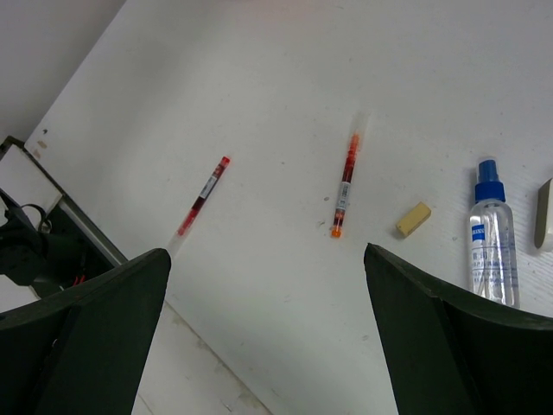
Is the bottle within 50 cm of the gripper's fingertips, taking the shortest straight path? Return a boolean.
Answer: True
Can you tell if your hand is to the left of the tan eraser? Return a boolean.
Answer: True
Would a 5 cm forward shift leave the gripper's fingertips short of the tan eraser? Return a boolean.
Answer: True
